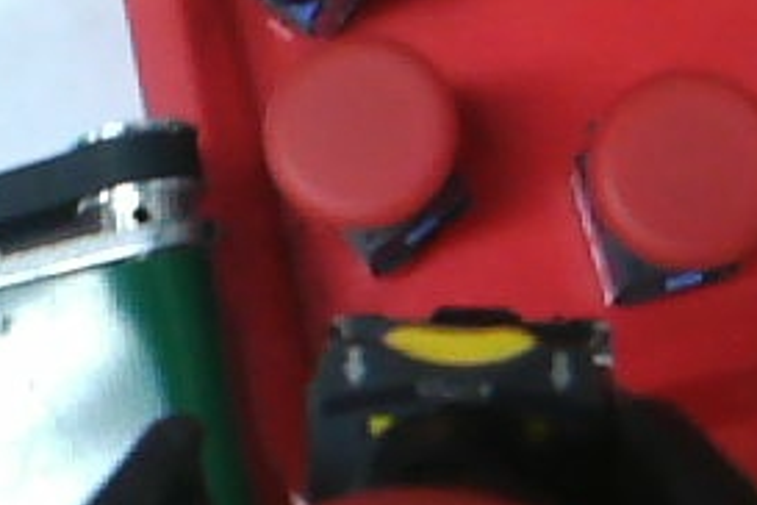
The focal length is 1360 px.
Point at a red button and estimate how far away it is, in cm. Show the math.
Location: (683, 153)
Edges: (686, 76), (686, 267)
Size in the image = 267 - 76 = 191 px
Physical size ~ 3.7 cm
Distance from the camera = focal length * physical size / size in the image = 1360 * 3.7 / 191 = 26.3 cm
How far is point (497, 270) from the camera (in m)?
0.333
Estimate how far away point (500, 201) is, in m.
0.337
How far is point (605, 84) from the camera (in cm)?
34.2
